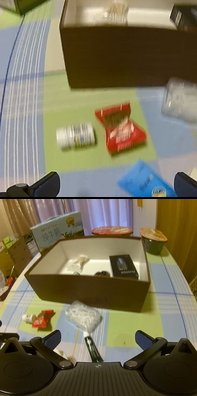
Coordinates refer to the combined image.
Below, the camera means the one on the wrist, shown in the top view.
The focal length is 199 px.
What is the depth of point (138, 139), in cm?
23.6
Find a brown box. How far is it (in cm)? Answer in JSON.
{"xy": [148, 62], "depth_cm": 25.8}
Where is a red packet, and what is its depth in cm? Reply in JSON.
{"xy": [120, 130], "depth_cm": 23.8}
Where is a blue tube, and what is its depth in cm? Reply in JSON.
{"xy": [153, 193], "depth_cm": 22.3}
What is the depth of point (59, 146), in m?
0.244
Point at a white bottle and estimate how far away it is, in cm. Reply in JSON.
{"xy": [75, 136], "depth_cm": 24.2}
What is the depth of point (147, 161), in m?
0.252
